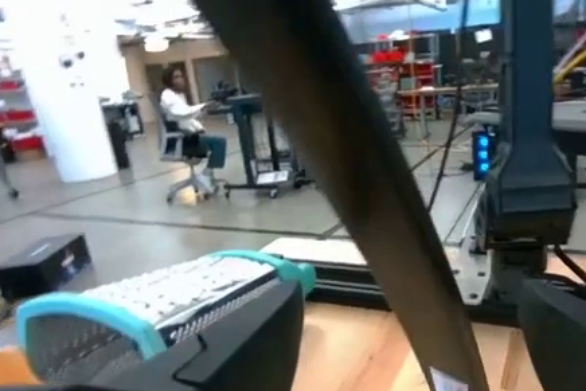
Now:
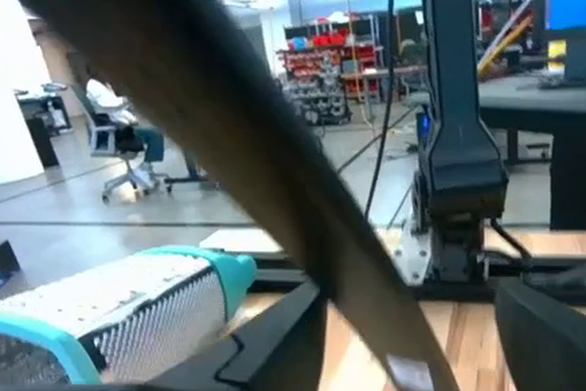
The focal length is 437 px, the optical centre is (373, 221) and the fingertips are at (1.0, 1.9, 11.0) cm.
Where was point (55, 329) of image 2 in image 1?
[139, 319]
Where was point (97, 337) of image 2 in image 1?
[174, 330]
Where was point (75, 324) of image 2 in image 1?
[156, 316]
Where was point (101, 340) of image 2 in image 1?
[177, 332]
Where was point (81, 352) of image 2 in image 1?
[159, 342]
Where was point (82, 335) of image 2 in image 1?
[161, 326]
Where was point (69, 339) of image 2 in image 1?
[150, 329]
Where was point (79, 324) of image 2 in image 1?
[159, 316]
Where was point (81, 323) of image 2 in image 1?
[161, 315]
